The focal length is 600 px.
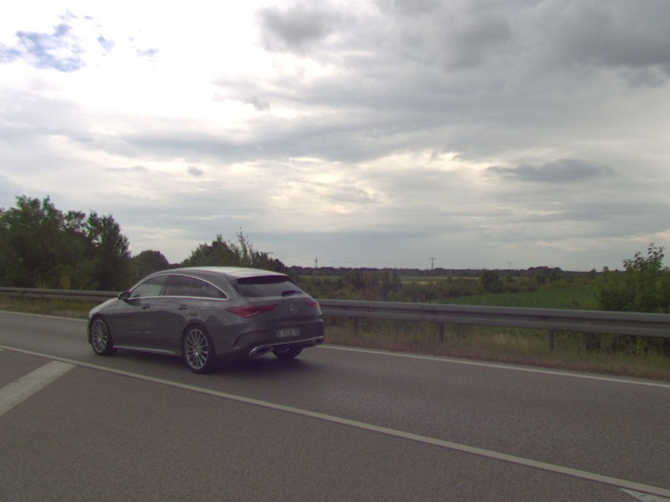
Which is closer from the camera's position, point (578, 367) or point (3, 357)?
point (578, 367)

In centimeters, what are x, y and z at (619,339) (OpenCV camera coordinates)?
(451, 137, 958)

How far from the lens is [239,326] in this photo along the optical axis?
7.44 meters

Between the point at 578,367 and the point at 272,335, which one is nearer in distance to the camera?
the point at 272,335

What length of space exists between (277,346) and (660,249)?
6.17m

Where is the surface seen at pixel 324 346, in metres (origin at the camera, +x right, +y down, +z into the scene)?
(-0.12, 1.03, 6.64)

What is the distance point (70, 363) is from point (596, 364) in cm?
769

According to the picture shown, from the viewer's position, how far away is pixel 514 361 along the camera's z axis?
28.7ft

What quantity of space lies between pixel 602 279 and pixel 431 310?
9.36 ft

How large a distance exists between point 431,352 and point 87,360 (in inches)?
216

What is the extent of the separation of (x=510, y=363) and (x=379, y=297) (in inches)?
106

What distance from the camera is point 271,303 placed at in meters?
7.31

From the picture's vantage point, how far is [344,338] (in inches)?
261

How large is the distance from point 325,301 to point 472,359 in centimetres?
325

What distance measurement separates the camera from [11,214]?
1306 inches

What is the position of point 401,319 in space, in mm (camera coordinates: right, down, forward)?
(798, 799, 7210)

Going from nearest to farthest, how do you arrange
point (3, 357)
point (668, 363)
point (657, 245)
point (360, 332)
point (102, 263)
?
1. point (360, 332)
2. point (668, 363)
3. point (657, 245)
4. point (3, 357)
5. point (102, 263)

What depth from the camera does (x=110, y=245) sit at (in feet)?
105

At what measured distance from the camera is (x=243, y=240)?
66.4 ft

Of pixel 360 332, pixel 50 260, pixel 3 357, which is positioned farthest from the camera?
pixel 50 260

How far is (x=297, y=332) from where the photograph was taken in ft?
22.2

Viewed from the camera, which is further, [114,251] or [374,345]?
[114,251]

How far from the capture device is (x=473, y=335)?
10.3 metres
